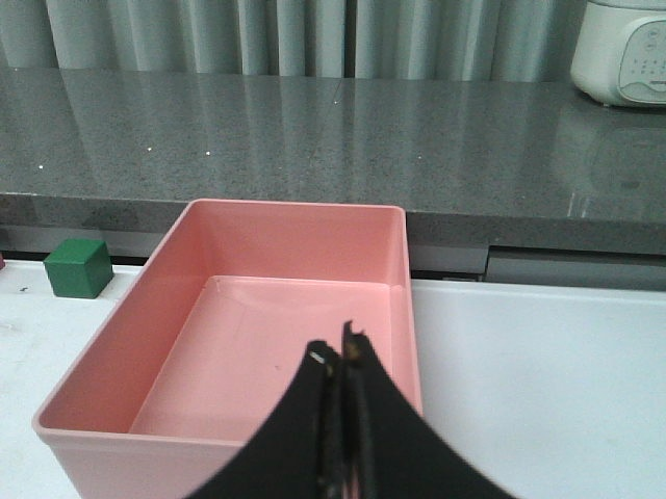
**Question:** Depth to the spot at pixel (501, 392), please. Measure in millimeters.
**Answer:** 472 mm.

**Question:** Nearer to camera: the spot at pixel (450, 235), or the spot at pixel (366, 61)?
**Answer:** The spot at pixel (450, 235).

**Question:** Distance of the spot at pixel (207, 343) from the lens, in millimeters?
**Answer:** 517 mm.

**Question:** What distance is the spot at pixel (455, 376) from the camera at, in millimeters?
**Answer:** 489 mm.

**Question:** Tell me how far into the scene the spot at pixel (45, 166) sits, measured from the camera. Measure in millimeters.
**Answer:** 680 mm.

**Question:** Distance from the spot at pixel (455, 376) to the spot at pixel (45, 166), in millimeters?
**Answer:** 575 mm.

